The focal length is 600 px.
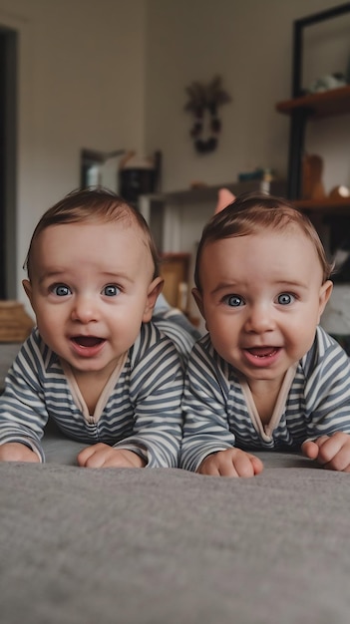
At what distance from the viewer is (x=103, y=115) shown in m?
4.50

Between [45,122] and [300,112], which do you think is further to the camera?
[45,122]

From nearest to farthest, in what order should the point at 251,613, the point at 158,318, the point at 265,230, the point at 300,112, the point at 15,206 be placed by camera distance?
1. the point at 251,613
2. the point at 265,230
3. the point at 158,318
4. the point at 300,112
5. the point at 15,206

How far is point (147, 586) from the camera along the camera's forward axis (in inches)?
12.5

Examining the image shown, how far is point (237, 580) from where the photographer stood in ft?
1.06

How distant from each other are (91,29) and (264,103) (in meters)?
1.56

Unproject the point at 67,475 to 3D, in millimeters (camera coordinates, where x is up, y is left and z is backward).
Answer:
(-146, 96, -536)

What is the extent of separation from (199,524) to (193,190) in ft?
12.0

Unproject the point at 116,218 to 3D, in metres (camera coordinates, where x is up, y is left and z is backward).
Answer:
(0.12, 0.08, -0.77)

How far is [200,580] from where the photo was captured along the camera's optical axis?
322mm

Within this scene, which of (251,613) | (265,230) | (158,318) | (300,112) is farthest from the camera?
(300,112)

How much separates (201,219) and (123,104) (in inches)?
47.5

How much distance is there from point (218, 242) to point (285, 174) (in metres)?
2.94

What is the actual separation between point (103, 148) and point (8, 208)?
89cm

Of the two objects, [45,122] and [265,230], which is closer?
[265,230]

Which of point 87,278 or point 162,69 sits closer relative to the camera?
point 87,278

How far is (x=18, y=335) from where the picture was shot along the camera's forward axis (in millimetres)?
2584

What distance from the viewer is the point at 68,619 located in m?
0.29

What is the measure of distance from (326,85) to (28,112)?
80.4 inches

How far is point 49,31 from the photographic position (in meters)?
4.14

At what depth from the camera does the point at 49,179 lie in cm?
422

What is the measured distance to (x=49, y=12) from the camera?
413cm

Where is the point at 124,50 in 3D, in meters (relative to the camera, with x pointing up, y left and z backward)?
(1.99, 0.39, -4.57)
